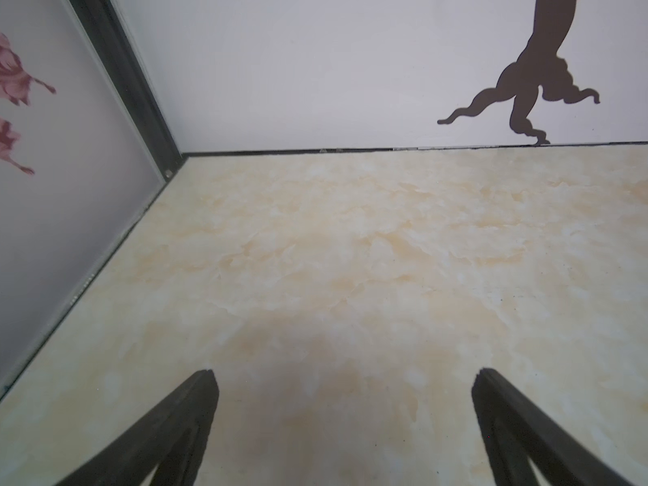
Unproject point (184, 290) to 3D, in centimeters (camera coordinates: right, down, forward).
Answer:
(-13.2, 4.2, 27.3)

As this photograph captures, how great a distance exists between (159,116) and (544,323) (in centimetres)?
55.8

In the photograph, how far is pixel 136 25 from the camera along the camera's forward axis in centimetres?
37.9

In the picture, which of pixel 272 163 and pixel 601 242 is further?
pixel 272 163

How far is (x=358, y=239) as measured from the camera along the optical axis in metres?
0.299

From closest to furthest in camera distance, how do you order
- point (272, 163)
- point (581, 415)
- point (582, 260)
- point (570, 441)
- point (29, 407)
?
point (570, 441), point (581, 415), point (29, 407), point (582, 260), point (272, 163)

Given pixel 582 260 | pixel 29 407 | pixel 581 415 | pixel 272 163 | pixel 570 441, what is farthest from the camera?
pixel 272 163

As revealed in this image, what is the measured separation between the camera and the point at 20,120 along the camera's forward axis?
0.296 metres

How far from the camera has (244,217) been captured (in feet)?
1.112

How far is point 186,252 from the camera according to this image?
307mm

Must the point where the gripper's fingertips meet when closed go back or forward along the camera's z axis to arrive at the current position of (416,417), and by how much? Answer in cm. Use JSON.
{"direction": "forward", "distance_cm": 8.8}

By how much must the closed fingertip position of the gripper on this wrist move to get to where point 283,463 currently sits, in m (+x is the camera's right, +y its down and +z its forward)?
(-0.030, 0.081, 0.081)

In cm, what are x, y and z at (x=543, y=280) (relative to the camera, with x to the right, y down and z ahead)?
(20.8, 3.2, 24.4)

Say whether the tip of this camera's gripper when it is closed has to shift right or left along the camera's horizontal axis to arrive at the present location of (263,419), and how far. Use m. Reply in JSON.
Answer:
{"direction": "left", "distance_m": 0.046}

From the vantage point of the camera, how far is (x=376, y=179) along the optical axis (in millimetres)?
373

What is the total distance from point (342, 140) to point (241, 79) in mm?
177

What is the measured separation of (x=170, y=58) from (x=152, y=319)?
35.4cm

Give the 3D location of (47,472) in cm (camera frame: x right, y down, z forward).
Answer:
(-17.0, 13.2, 18.8)

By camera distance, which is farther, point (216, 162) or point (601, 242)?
point (216, 162)

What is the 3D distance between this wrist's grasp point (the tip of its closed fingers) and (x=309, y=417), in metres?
0.116

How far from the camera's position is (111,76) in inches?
15.37

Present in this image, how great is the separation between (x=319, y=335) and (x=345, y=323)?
0.024 metres

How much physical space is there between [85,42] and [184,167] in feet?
0.567

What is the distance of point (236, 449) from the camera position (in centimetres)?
18.4

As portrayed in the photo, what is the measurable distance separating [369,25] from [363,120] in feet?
0.396

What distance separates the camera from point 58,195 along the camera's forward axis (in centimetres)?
33.1

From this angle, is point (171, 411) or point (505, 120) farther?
point (505, 120)
